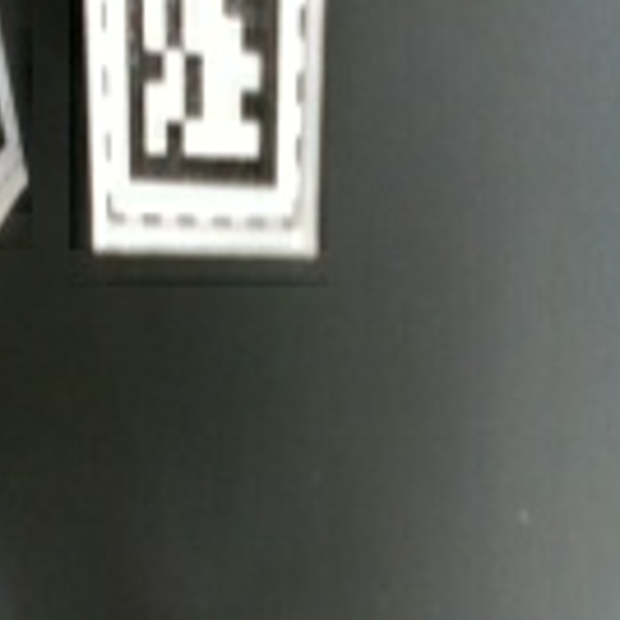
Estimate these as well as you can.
The dark table at <478, 455> sits 14.3 centimeters from the camera.
Out of the point at <196, 155> and the point at <441, 539>, the one further from the camera is the point at <441, 539>.
The dark table at <478, 455> and the point at <455, 566> sit about 1.4 centimeters from each other.
The direct distance between the point at <196, 155> and the point at <76, 298> works out to 4.4 centimeters.
The point at <441, 539> and the point at <266, 506> sit about 3.5 centimeters from each other.
From the viewpoint of this photo, the point at <455, 566> is 14.7 centimeters away.
